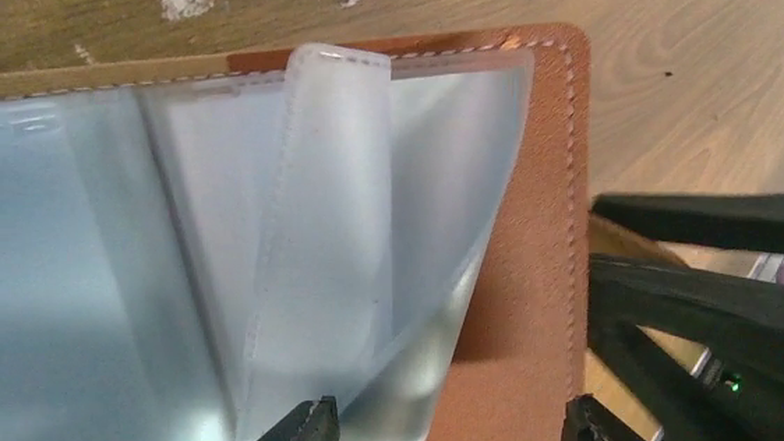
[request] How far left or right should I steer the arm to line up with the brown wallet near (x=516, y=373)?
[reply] My estimate is 0.5 in right.
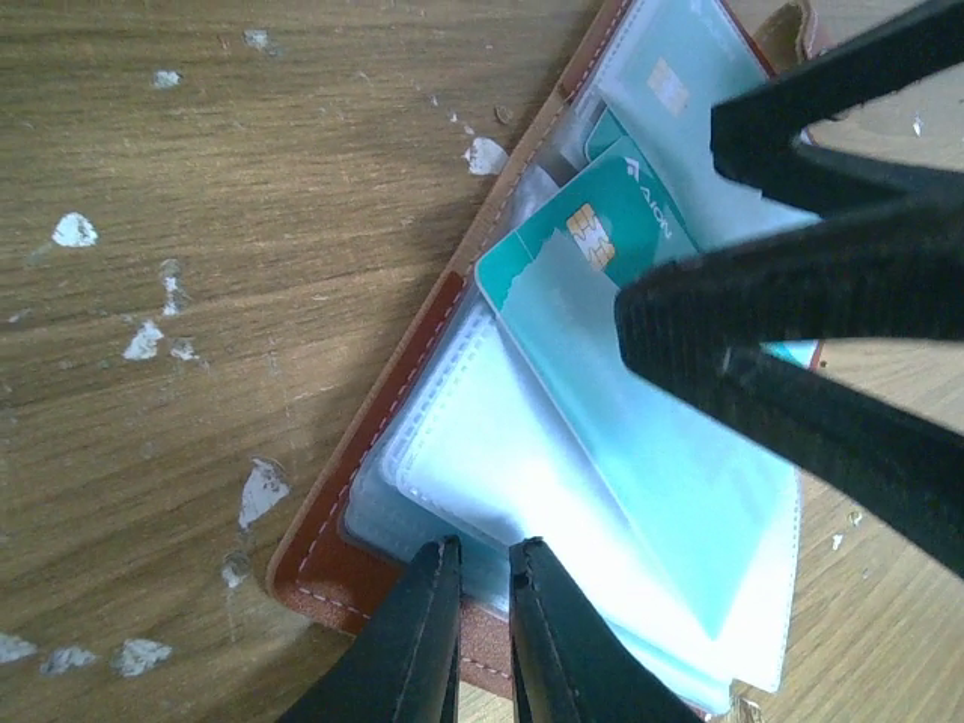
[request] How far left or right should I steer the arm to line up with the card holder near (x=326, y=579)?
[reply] My estimate is 0.9 in left.
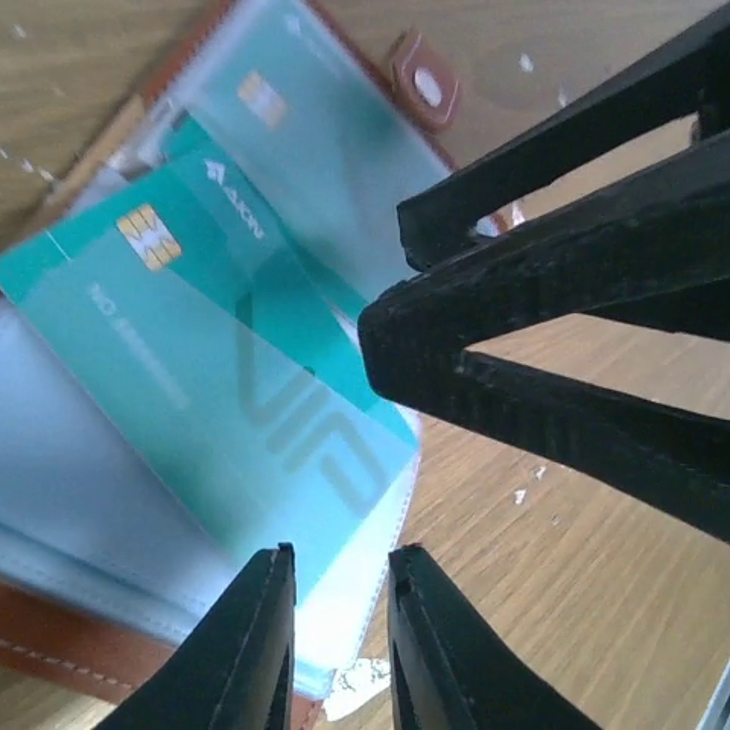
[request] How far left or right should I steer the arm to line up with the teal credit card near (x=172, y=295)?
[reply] My estimate is 1.3 in left.
